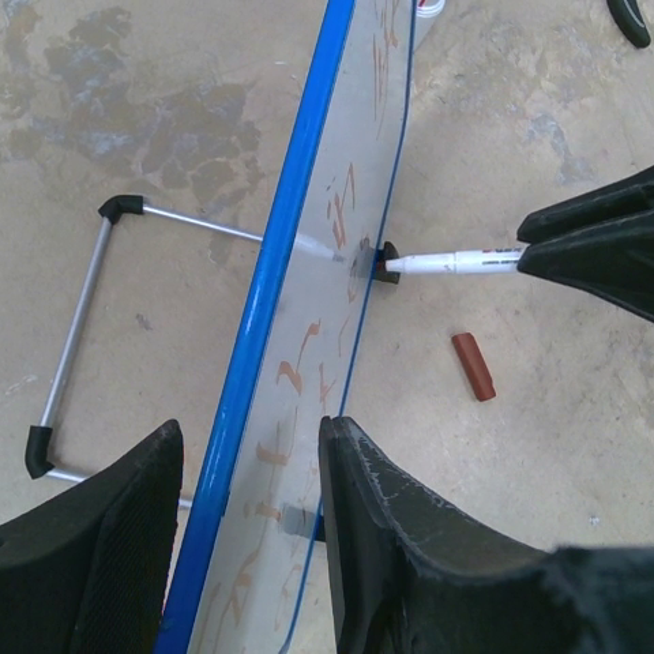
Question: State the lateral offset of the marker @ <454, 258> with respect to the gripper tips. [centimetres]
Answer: Right: 7.4 cm

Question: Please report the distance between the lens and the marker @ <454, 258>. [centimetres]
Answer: 23.7 cm

